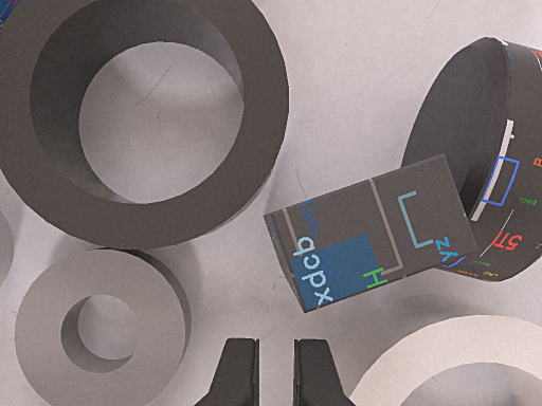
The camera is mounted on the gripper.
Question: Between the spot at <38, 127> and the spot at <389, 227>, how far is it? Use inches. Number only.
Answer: 5

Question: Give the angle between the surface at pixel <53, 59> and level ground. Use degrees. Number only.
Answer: 90

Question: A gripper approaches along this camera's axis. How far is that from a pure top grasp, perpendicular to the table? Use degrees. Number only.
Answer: 3

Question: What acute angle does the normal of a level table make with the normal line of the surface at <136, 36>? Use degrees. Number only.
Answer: 90

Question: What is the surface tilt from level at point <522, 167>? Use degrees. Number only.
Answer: 12

